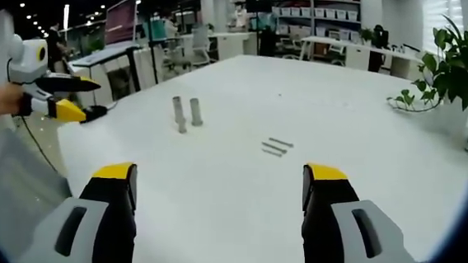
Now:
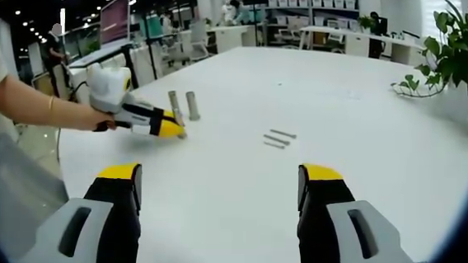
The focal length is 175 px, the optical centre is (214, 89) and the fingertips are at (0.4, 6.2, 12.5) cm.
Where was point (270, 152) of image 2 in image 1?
[268, 159]
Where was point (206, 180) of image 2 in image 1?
[207, 182]
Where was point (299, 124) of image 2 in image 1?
[296, 133]
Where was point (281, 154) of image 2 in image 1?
[278, 162]
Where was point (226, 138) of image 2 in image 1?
[226, 144]
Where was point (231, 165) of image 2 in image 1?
[231, 169]
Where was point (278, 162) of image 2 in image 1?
[276, 168]
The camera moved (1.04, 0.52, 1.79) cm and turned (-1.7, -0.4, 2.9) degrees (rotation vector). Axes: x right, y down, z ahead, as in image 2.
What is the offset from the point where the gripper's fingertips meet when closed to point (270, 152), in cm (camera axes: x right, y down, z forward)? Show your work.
In image 1: (268, 159)
Lens distortion: small
Corrected for the turn = (268, 159) rotated by (1.7, 0.4, -2.9) degrees = (272, 150)
Disparity in x = 272 − 270 = 2 px, too small to triangulate
Depth by eye ≈ 26.4 cm
Right of the camera ≈ 9.1 cm
Down from the camera ≈ 10.3 cm
Offset = (right, down, depth) − fingertips = (9.1, 10.3, 26.4) − (0.4, 6.2, 12.5) = (8.7, 4.1, 13.9) cm
Would closing now pinch that exact spot? no
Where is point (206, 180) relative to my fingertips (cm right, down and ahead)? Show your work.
In image 1: (207, 182)
Lens distortion: too large to triangulate
Depth by eye ≈ 22.9 cm
Right of the camera ≈ -1.2 cm
Down from the camera ≈ 13.1 cm
Offset = (right, down, depth) − fingertips = (-1.2, 13.1, 22.9) − (0.4, 6.2, 12.5) = (-1.6, 6.9, 10.4) cm
Would closing now pinch that exact spot? no
